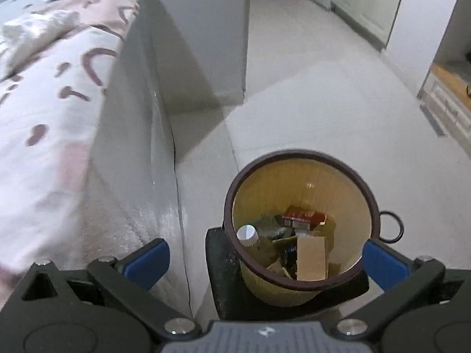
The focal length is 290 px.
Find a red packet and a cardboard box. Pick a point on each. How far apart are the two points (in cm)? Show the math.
Red packet: at (303, 215), depth ~ 58.8 cm
Cardboard box: at (311, 258), depth ~ 47.3 cm
Difference across the image ~ 5.6 cm
Depth difference = 58.8 - 47.3 = 11.5 cm
Straight-line distance = sqrt(difference across the image**2 + depth difference**2) = sqrt(5.6**2 + 11.5**2) = 12.8 cm
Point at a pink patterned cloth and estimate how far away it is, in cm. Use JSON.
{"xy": [24, 106], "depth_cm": 20.0}
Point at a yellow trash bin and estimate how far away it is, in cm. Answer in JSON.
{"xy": [356, 201], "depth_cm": 50.5}
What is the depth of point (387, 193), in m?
1.13
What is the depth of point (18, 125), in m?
0.18
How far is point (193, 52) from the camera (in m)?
1.12
